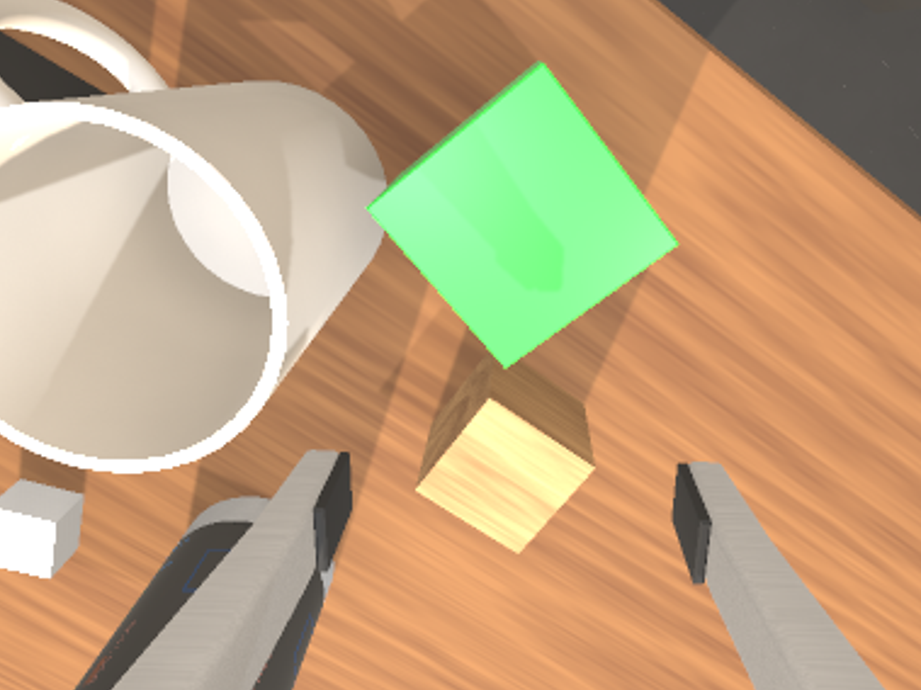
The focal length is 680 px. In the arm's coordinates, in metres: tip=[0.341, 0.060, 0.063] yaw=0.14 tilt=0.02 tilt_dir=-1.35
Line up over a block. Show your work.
Block: pixel (506, 453)
Going straight down, the gripper lands at: (515, 351)
Gap right in the picture ≈ -0.002 m
Gap up in the picture ≈ -0.044 m
Picture right, in the arm's axes = (cos(yaw), sin(yaw)) = (cos(0.14), sin(0.14)) = (0.990, 0.140)
Picture up, in the arm's axes = (-sin(yaw), cos(yaw)) = (-0.140, 0.990)
Move = gap right × picture right + gap up × picture up = -0.002 × (0.990, 0.140) + (-0.044) × (-0.140, 0.990) = (0.004, -0.044) m
New position = tip + move = (0.341, 0.060) + (0.004, -0.044) = (0.345, 0.016) m
Length of the move = √(0.004² + (-0.044)²) = 0.044 m
Already lined up (within 0.02 m)? 0.044 ≥ 0.02, so no
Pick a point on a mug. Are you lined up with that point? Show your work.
Mug: pixel (122, 241)
Going straight down, the gripper lands at: (515, 351)
Gap right in the picture ≈ -0.122 m
Gap up in the picture ≈ 0.022 m
Picture right, in the arm's axes = (cos(yaw), sin(yaw)) = (cos(0.14), sin(0.14)) = (0.990, 0.140)
Picture up, in the arm's axes = (-sin(yaw), cos(yaw)) = (-0.140, 0.990)
Move = gap right × picture right + gap up × picture up = -0.122 × (0.990, 0.140) + 0.022 × (-0.140, 0.990) = (-0.124, 0.005) m
New position = tip + move = (0.341, 0.060) + (-0.124, 0.005) = (0.217, 0.065) m
Length of the move = √((-0.124)² + 0.005²) = 0.124 m
Lined up (within 0.02 m)? 0.124 ≥ 0.02, so no
